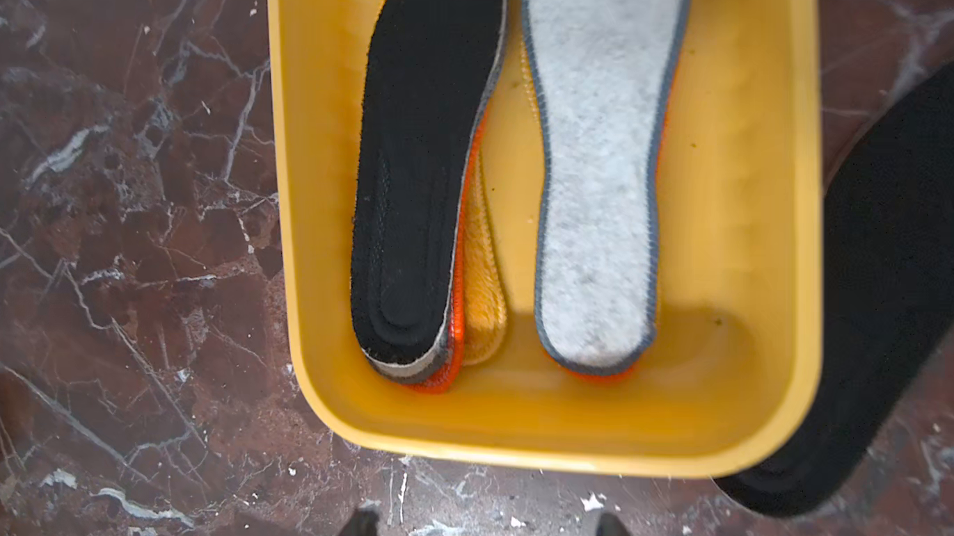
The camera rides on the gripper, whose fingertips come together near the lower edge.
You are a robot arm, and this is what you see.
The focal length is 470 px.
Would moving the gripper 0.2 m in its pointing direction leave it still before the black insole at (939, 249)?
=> No.
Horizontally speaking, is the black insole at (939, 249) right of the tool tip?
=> Yes.
